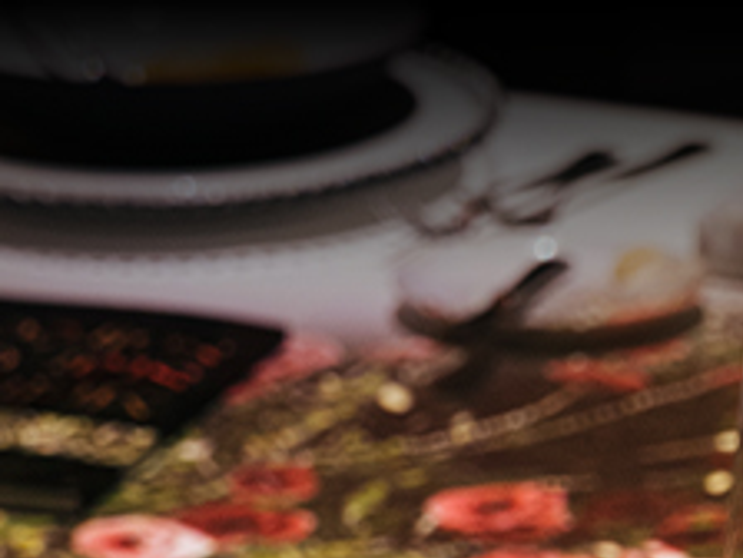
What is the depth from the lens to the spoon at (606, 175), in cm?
324.1
